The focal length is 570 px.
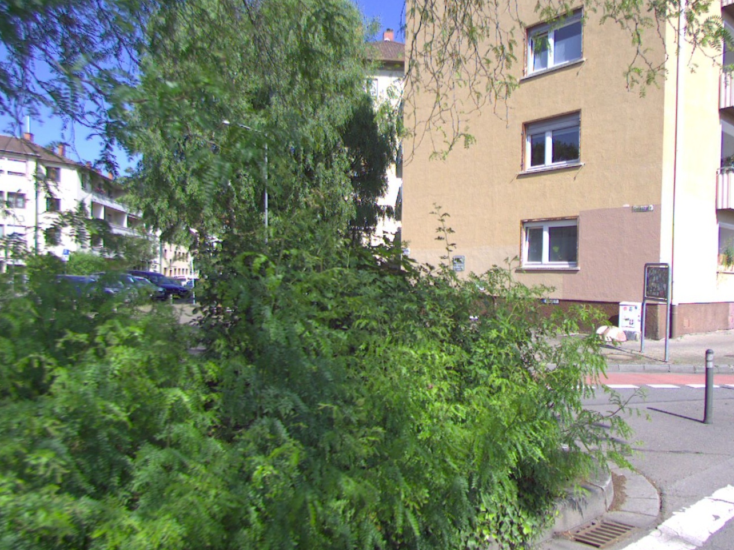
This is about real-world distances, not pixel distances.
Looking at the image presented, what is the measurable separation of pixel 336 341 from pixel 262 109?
1822mm

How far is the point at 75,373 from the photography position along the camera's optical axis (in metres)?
3.89

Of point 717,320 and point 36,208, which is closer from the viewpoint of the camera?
point 717,320

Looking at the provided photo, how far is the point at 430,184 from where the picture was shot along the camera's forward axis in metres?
19.9

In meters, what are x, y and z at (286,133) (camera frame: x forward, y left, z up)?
(2.31, 0.32, 0.55)

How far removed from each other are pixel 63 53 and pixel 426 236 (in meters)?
18.5

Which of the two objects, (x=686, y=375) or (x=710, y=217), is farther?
(x=710, y=217)

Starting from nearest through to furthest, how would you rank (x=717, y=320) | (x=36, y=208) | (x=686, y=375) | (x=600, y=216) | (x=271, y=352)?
(x=271, y=352)
(x=686, y=375)
(x=600, y=216)
(x=717, y=320)
(x=36, y=208)

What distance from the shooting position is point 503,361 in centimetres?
1087

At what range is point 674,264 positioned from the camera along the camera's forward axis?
1209 cm

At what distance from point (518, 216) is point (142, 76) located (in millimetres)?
16021

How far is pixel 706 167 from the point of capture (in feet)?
49.6

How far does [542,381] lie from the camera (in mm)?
8947

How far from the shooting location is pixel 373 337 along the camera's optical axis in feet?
11.0

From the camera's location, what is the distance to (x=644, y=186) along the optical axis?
14.0 meters

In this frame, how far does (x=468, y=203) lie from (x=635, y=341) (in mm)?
7073

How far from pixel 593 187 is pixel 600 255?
1.76m

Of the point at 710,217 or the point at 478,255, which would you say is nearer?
the point at 710,217

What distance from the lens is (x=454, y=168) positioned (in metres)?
19.0

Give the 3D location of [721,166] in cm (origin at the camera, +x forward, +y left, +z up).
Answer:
(1819, -1162, 342)

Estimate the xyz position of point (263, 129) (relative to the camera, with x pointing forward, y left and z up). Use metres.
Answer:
(2.34, 0.42, 0.57)

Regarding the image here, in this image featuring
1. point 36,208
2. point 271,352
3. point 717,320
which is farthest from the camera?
point 36,208

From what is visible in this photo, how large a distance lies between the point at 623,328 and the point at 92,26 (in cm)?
1445
